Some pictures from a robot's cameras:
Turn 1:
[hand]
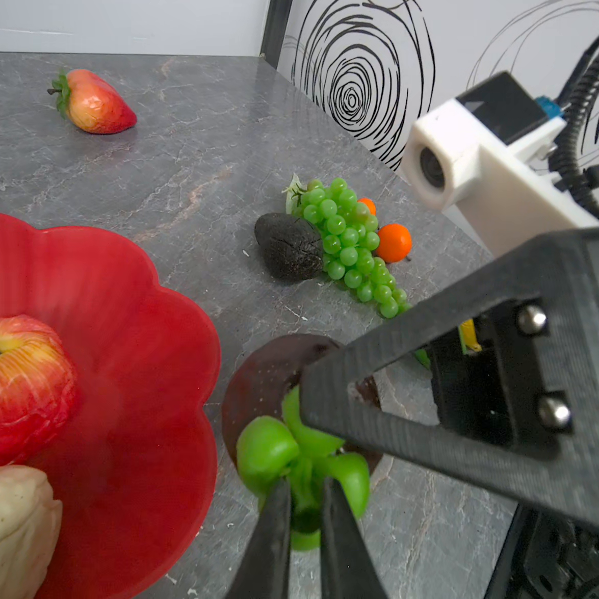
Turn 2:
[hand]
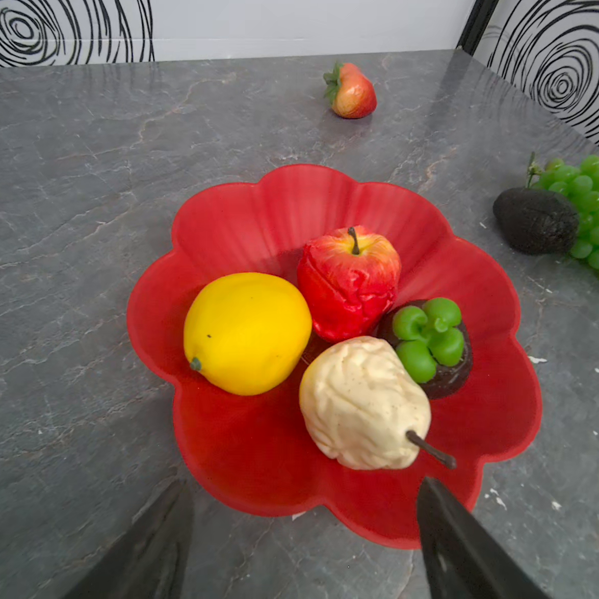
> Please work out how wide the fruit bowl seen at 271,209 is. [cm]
24.5cm
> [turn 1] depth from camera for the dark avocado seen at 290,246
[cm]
31.0cm
